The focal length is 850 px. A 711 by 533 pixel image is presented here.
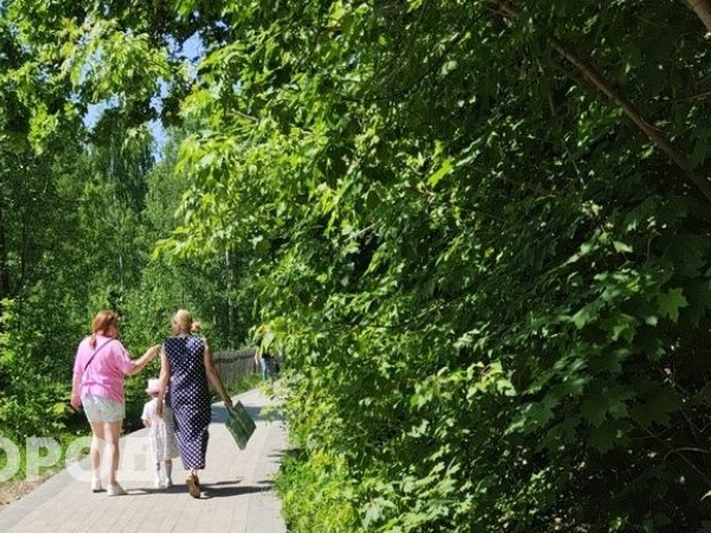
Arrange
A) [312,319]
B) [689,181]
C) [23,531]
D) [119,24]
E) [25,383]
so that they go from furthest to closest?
[25,383] → [119,24] → [23,531] → [312,319] → [689,181]

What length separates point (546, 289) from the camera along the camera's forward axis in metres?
3.13

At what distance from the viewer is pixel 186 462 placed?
818 centimetres

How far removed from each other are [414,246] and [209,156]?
109cm

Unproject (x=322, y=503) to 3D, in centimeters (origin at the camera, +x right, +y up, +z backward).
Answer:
(-21, -155, -552)

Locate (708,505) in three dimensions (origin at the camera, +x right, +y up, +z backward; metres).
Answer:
(1.35, -0.92, -3.33)

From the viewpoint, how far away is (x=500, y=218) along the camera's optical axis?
374 cm

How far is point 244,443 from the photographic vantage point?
336 inches

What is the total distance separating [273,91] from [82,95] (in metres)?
6.69

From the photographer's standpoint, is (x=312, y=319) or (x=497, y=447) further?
(x=312, y=319)

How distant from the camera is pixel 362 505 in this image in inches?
179

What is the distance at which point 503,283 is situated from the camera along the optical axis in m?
3.35

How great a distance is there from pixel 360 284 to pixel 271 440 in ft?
28.6

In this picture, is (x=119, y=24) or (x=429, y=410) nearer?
(x=429, y=410)

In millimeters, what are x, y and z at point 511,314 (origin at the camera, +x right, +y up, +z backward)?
(584, -180, -3218)

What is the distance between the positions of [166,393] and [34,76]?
14.5 feet

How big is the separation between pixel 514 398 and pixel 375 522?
120 centimetres

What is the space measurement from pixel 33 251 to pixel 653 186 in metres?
16.9

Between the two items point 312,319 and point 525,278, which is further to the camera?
point 312,319

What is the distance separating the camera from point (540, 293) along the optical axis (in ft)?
10.3

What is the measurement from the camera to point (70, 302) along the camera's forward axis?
758 inches

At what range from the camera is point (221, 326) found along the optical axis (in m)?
46.9

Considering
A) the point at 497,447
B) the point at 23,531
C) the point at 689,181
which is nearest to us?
the point at 689,181
